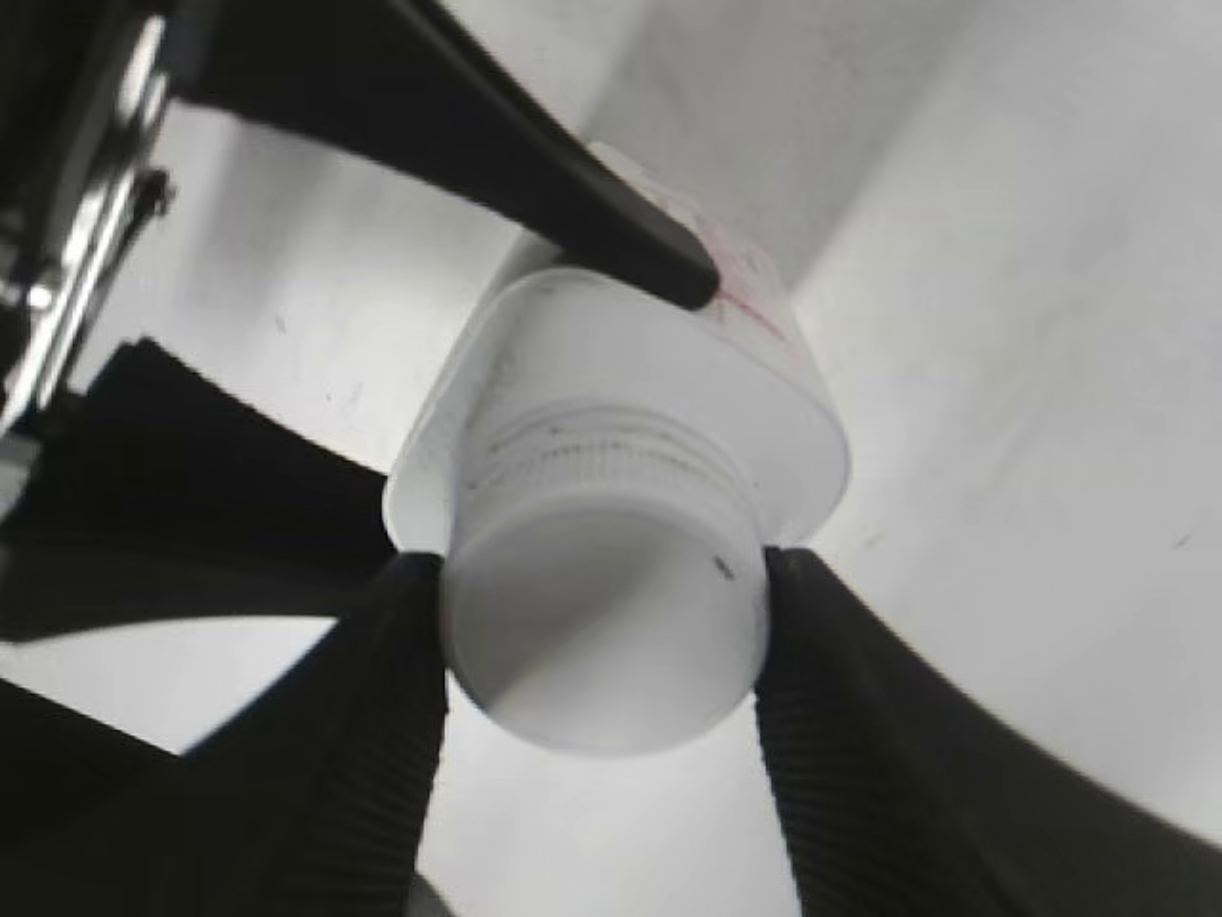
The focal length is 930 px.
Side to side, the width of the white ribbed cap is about 35mm.
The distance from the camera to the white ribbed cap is 103mm.
